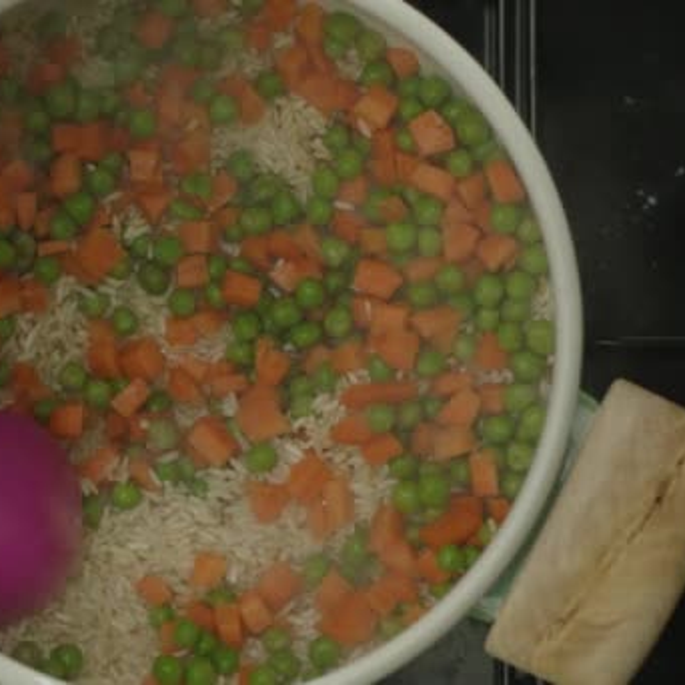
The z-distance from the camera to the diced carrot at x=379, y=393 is 68 centimeters.
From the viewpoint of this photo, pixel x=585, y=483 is 60 centimeters away.
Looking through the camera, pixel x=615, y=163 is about 71 centimeters away.
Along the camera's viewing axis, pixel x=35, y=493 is 64 centimeters out.
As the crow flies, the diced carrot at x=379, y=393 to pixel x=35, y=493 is 12 centimeters.
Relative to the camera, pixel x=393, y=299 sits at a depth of 69 centimeters.
